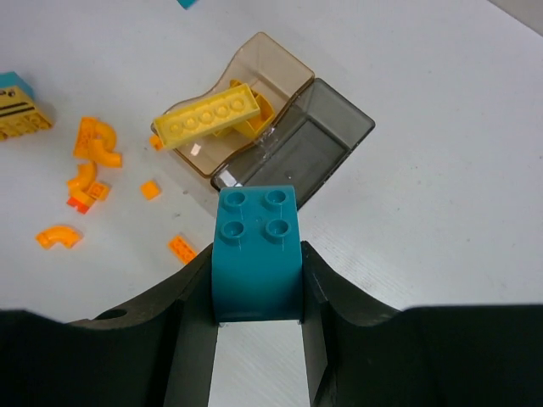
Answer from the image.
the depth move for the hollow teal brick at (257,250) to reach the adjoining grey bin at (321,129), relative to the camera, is farther
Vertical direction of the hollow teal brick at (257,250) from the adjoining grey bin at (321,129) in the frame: down
